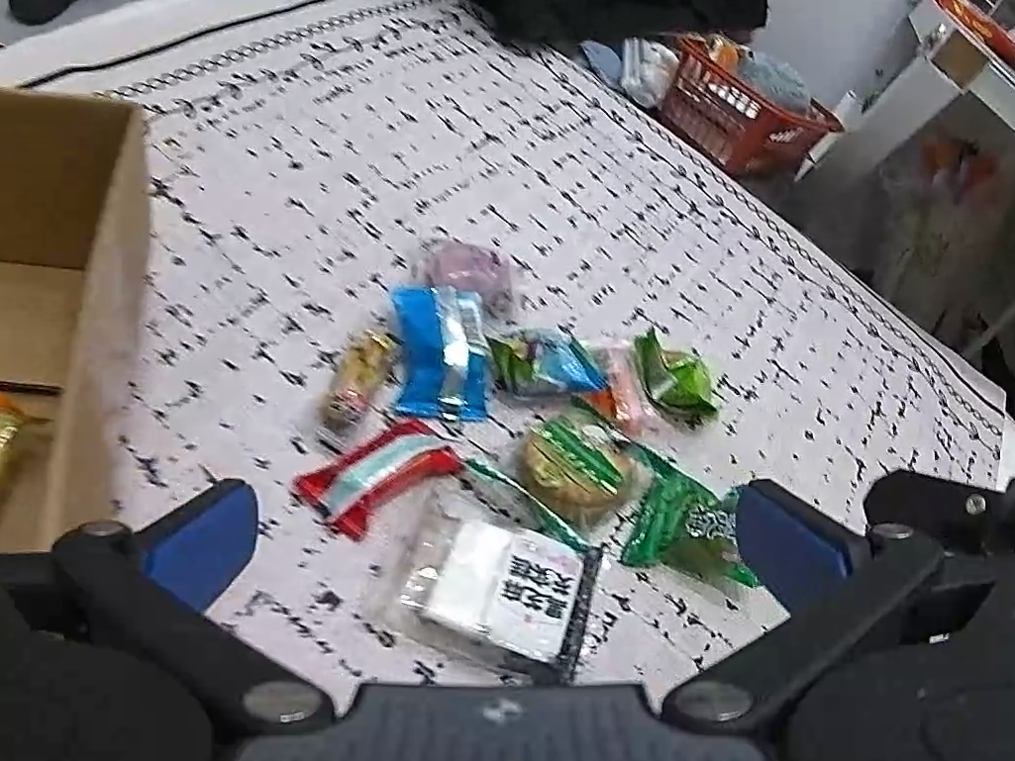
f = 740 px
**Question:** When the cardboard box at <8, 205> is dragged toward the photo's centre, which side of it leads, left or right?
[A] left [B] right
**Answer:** [B]

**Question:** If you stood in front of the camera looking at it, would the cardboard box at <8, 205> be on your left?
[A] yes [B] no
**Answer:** [B]

